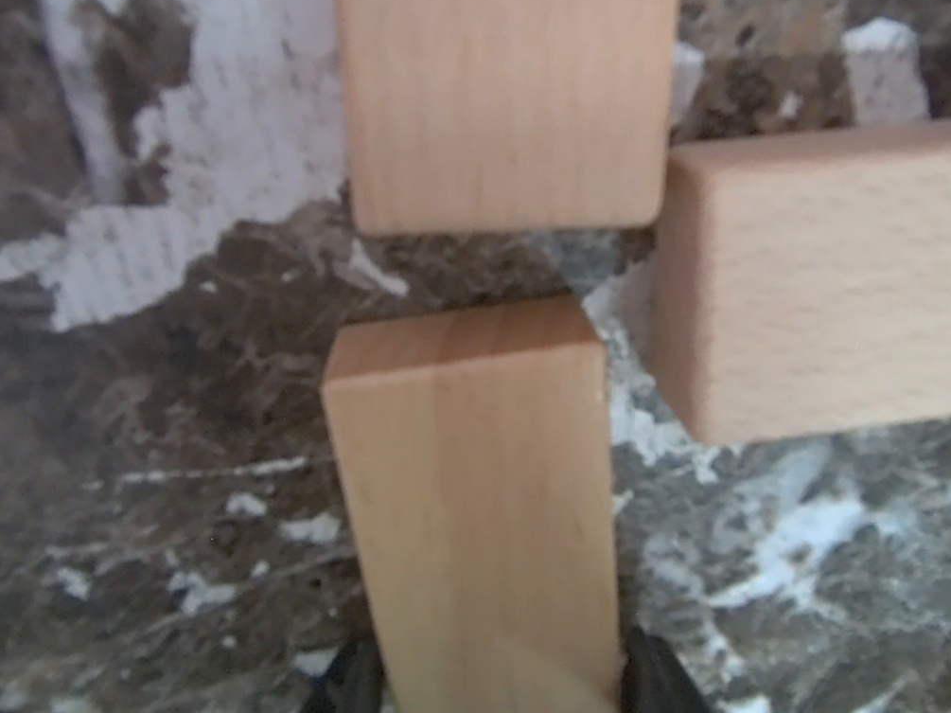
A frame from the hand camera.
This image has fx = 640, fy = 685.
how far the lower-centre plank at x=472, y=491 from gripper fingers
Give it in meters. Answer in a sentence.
Right now, the lower-centre plank at x=472, y=491 is 0.040 meters from the gripper tips.
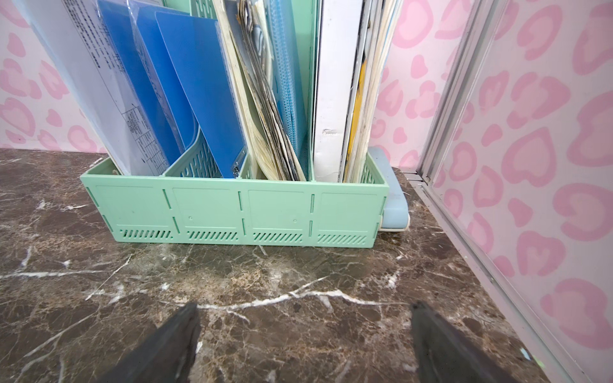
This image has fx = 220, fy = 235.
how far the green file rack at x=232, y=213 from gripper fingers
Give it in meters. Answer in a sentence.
Right now, the green file rack at x=232, y=213 is 0.178 meters from the gripper tips.
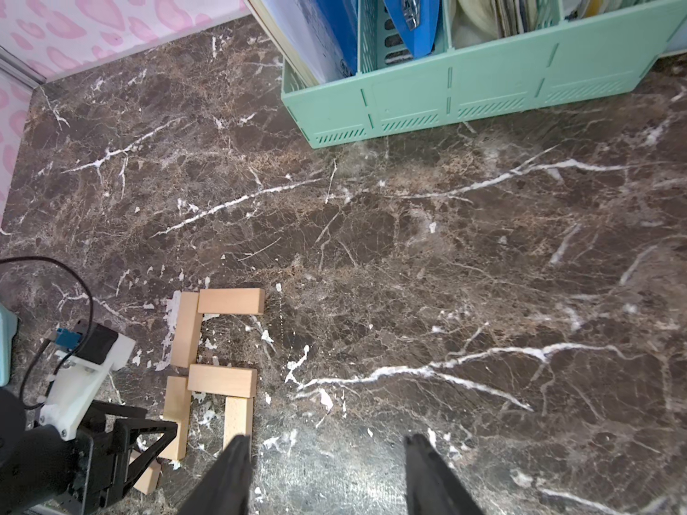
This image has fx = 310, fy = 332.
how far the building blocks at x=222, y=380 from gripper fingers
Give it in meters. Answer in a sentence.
Right now, the building blocks at x=222, y=380 is 0.308 meters from the gripper tips.
